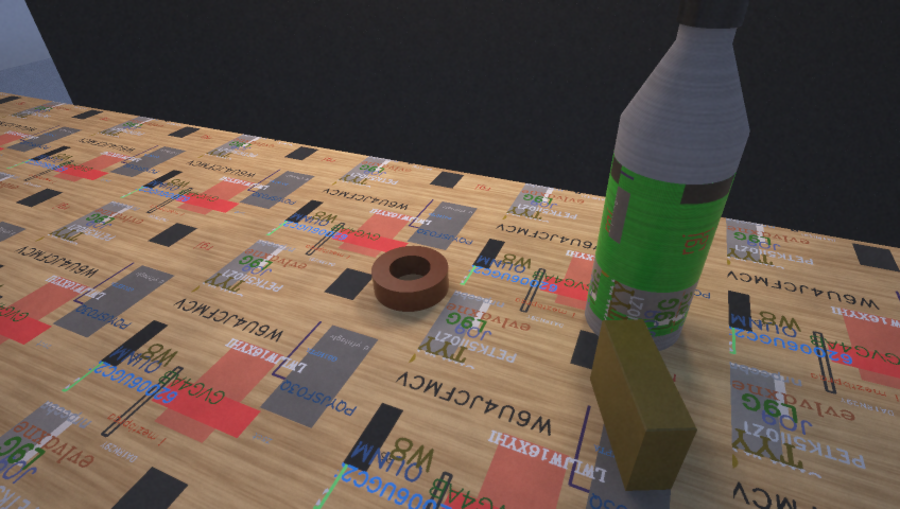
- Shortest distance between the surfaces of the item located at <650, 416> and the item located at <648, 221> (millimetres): 25 millimeters
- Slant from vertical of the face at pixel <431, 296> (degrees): 0 degrees
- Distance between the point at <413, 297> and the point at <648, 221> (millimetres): 170 millimeters
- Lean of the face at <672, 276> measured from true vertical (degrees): 0 degrees
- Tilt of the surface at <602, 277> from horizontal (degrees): 90 degrees
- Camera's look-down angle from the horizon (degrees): 36 degrees
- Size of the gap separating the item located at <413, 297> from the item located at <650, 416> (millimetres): 124 millimeters
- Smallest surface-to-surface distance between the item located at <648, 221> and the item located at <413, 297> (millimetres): 104 millimeters
